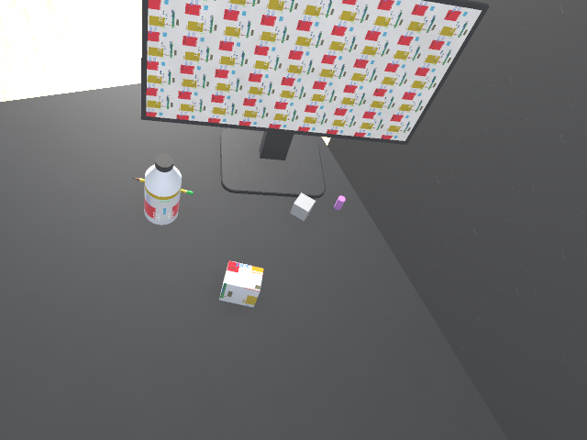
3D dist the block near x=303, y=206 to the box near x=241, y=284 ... 236 millimeters.
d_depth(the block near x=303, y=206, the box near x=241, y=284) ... 163 millimeters.
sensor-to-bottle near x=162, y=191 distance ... 920 millimeters.
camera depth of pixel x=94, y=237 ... 956 millimeters.
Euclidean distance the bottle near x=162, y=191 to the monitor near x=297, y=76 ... 309 millimeters.
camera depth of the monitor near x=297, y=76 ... 950 millimeters.
